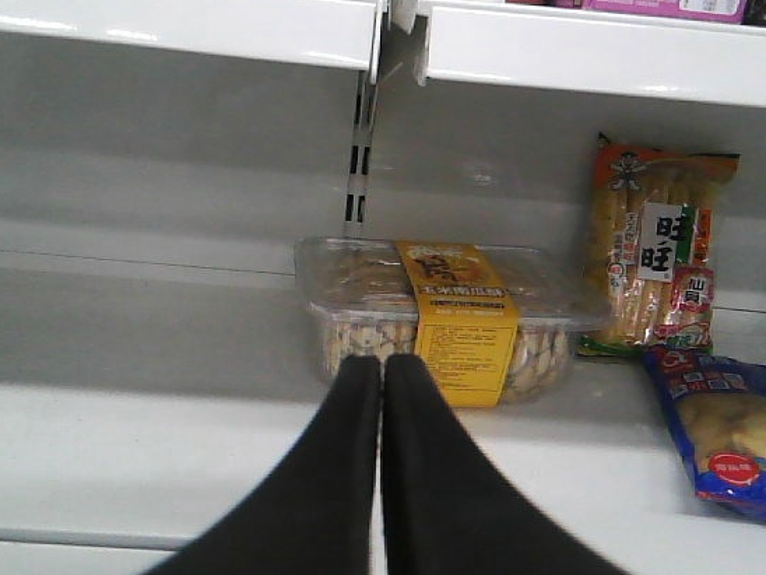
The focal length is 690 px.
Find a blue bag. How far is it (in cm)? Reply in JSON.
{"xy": [741, 438], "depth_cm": 48.8}
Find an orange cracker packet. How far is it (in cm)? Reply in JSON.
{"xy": [653, 256], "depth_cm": 65.0}
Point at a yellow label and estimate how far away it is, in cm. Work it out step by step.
Pixel: (427, 318)
Edges: (418, 328), (518, 312)
Span in the image = √((518 − 418)² + (328 − 312)²) = 101 px
Actual span ≈ 7.6 cm
Depth = focal length × actual span / span in the image = 690 × 7.6 / 101 = 51.9 cm
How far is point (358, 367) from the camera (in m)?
0.111
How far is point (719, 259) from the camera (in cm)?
73.7
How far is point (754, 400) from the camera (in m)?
0.533
